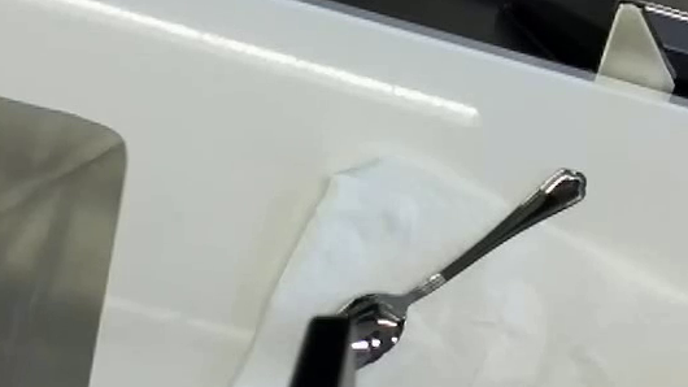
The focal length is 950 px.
* **sensor-to-spot at pixel <544, 285> distance:** 497 mm
* **point-to-point distance the spot at pixel <190, 224>–the spot at pixel <21, 11>:** 132 mm
* **depth reading for the spot at pixel <458, 43>:** 476 mm
* **the spot at pixel <282, 366> to the spot at pixel <458, 43> straight line:** 198 mm
